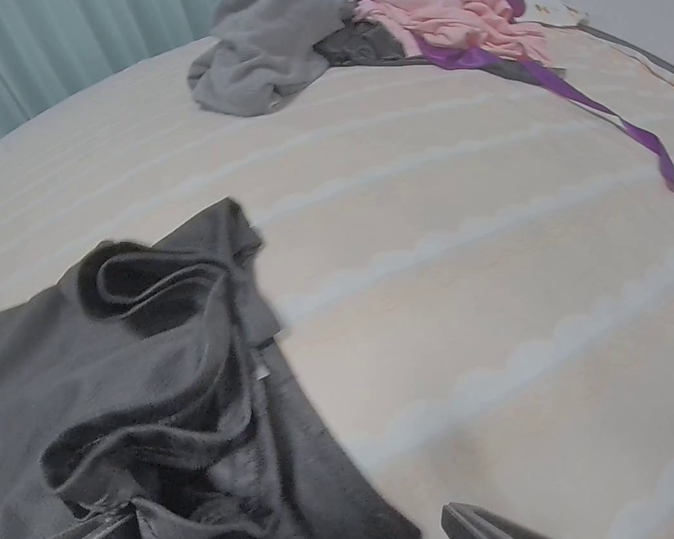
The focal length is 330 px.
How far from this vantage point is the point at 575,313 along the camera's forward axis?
0.144 metres

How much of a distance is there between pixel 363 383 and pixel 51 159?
0.571m

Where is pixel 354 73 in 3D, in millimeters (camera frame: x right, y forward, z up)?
(27, 401, 243)

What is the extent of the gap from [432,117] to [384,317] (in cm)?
21.8

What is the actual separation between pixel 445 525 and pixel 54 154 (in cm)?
64.7

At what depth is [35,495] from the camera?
7.5 centimetres

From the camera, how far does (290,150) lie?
265mm

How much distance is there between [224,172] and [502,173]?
0.201 meters

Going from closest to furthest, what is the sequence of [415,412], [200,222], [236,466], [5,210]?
[236,466]
[415,412]
[200,222]
[5,210]

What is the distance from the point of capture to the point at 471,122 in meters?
0.279

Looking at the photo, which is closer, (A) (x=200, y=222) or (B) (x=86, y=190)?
(A) (x=200, y=222)

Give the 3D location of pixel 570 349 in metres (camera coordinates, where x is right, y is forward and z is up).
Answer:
(0.104, 0.132, -0.030)

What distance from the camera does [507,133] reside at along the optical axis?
265mm

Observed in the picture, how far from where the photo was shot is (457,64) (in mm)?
396

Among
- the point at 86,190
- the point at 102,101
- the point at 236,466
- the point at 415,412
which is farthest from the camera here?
the point at 102,101

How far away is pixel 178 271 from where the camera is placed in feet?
0.431

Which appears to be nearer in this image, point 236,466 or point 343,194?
point 236,466

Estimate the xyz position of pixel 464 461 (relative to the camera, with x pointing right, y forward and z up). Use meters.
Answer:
(0.048, 0.104, -0.066)

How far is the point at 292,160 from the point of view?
0.254 m

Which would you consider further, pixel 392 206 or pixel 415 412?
pixel 392 206

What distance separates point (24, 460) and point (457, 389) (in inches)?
7.31

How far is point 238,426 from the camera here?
0.318 ft

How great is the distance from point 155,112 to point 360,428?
0.489 m
